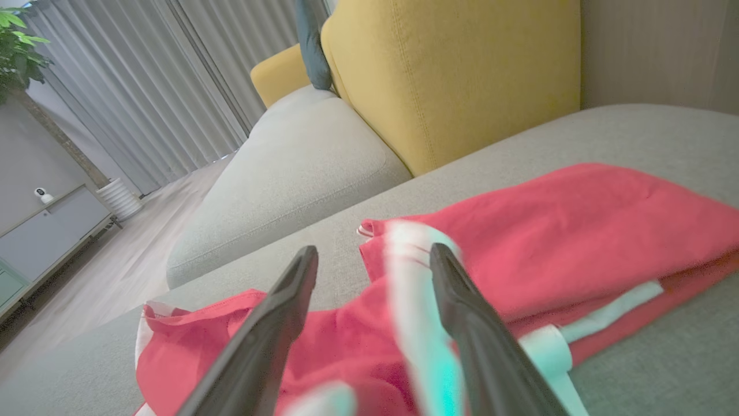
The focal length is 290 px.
which farther pixel 69,221 vs the garment at 578,231	pixel 69,221
d(the garment at 578,231, pixel 112,122) (cm)	441
distance from camera to pixel 670,93 (cm)	36
estimated depth of pixel 127,44 (cm)	280
relative depth pixel 112,122 wrt pixel 516,243 (cm)	294
